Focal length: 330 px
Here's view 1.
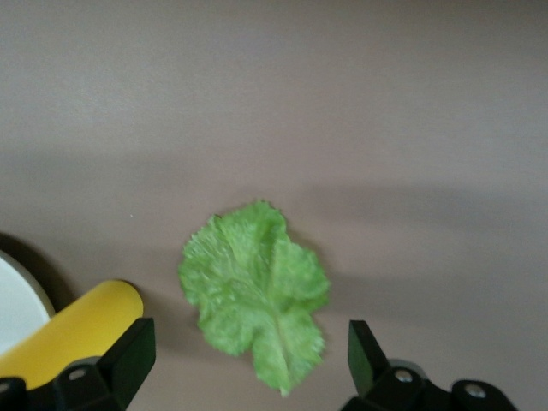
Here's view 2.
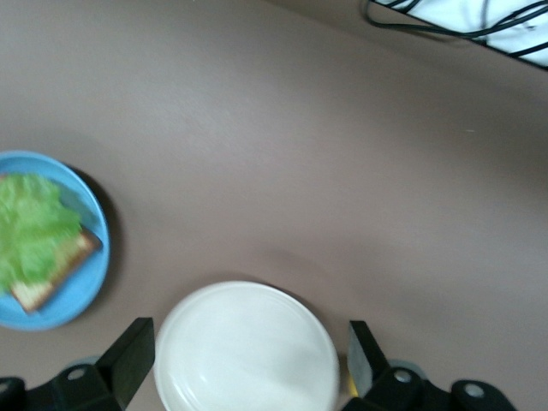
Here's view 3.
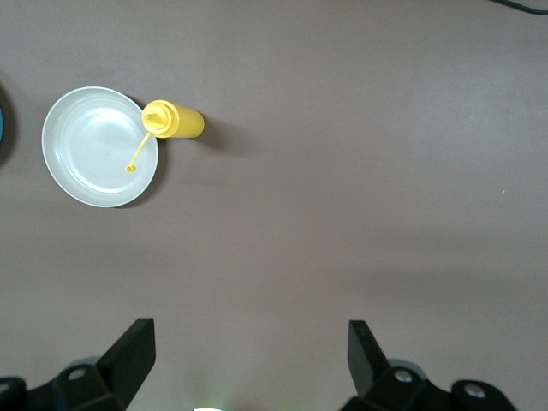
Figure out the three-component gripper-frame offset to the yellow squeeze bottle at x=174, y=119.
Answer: To touch the yellow squeeze bottle at x=174, y=119, the robot must shift its gripper 12.0cm to the left, 14.2cm up and 28.8cm forward.
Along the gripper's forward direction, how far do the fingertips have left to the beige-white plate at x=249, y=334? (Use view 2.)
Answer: Projected onto the approach axis, the distance from the fingertips to the beige-white plate at x=249, y=334 comes to 20.7cm.
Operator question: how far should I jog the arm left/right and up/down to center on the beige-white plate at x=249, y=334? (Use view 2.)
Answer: Pointing the fingers straight at the beige-white plate at x=249, y=334 calls for a shift of 1.8cm to the left and 11.3cm down.
